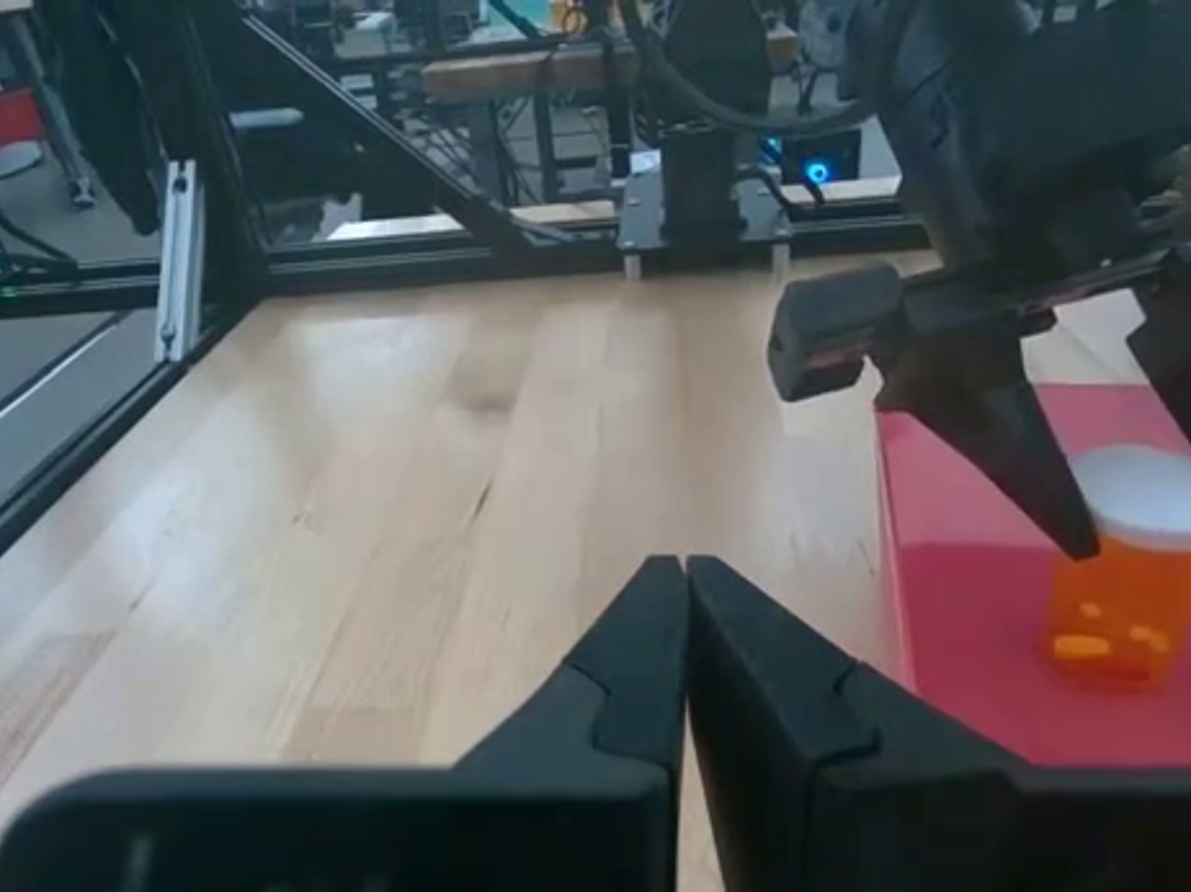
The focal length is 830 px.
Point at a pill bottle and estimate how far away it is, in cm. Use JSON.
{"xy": [1166, 506], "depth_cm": 23.7}
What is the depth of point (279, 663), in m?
0.306
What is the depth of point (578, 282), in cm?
59.6
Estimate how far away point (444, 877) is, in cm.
3.4
